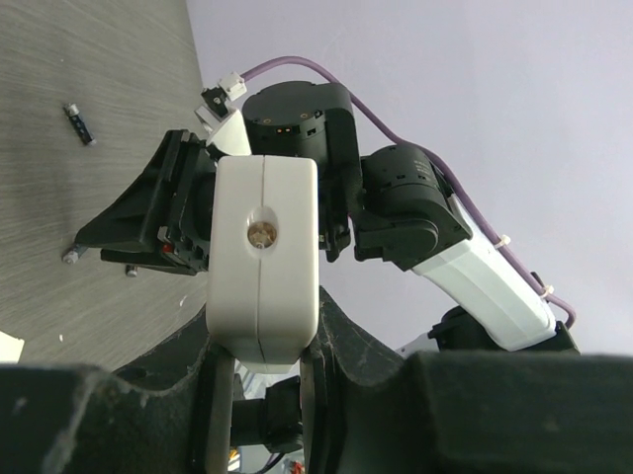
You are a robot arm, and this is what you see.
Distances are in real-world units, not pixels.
Query: how far between point (x=521, y=182) and point (x=432, y=260)
Result: 23.1 in
Query: So which is further, point (x=432, y=260) or point (x=521, y=182)?
Result: Point (x=521, y=182)
Query: Quick one: depth of point (x=211, y=39)?
Result: 32.4 in
Query: Give me the difference in range between point (x=296, y=23) and point (x=126, y=252), the first being farther.
Result: 18.0 in
Query: Tell me the distance between the camera and point (x=551, y=214).
Result: 32.8 in
Query: Now find how far point (x=296, y=23) is from point (x=126, y=252).
Result: 24.9 in
Query: So how far is point (x=211, y=39) from point (x=372, y=249)?
Result: 27.5 in
Query: Camera distance of point (x=372, y=249)?
Result: 11.9 in
